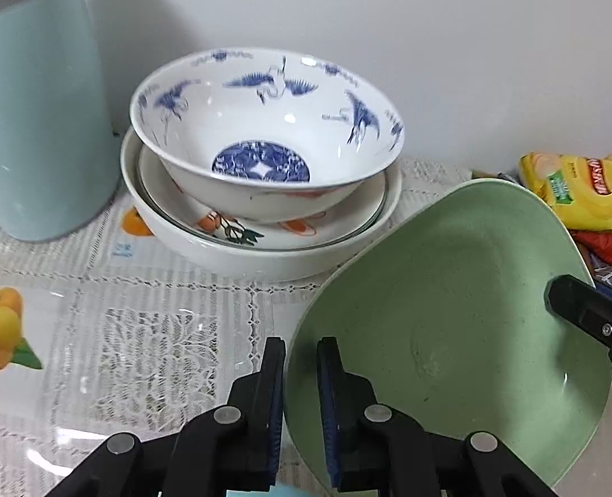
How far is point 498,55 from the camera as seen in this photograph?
290mm

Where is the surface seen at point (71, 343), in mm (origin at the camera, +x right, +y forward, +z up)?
(-149, 176, -59)

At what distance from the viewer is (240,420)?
0.073m

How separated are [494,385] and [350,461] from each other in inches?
4.34

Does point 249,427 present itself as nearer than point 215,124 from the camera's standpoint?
Yes

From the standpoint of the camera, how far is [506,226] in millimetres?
134

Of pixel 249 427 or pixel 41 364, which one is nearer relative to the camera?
pixel 249 427

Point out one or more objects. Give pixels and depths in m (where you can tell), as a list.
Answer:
- pale green plate (446, 336): 0.137 m
- blue-and-white crane bowl (269, 129): 0.279 m
- fruit-pattern plate (221, 221)
- light blue jug (19, 95)
- wide white bowl (260, 258): 0.172 m

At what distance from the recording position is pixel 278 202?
6.92 inches

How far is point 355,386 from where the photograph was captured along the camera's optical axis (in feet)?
0.290

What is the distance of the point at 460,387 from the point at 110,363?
0.635 ft

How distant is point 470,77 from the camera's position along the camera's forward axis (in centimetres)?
31.3

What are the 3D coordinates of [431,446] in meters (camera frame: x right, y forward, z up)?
(0.028, 0.064, -0.044)

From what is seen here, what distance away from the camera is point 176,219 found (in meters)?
0.184

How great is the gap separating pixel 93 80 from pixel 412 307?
23.8cm

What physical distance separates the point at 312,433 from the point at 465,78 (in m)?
0.366

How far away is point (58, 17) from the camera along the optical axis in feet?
0.413

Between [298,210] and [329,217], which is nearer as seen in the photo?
[298,210]
